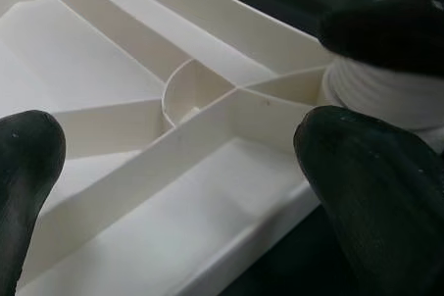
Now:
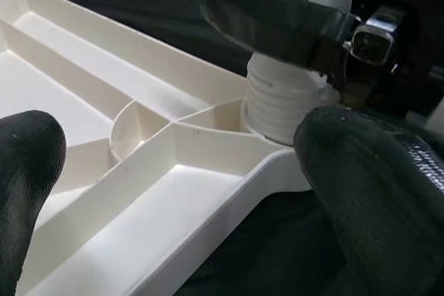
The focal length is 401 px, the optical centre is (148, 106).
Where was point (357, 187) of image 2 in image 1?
on the gripper
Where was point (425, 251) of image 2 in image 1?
on the gripper
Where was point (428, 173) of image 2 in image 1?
on the gripper
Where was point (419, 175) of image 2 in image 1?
on the gripper
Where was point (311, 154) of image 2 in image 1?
on the gripper
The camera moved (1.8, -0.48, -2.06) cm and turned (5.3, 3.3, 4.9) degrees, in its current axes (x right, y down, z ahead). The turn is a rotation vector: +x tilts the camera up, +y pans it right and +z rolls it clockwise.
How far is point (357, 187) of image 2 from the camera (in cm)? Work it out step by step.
In image 1: it moves with the camera, so can't triangulate
Depth ≈ 7.6 cm
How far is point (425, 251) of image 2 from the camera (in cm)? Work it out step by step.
In image 1: it moves with the camera, so can't triangulate
Depth ≈ 6.0 cm
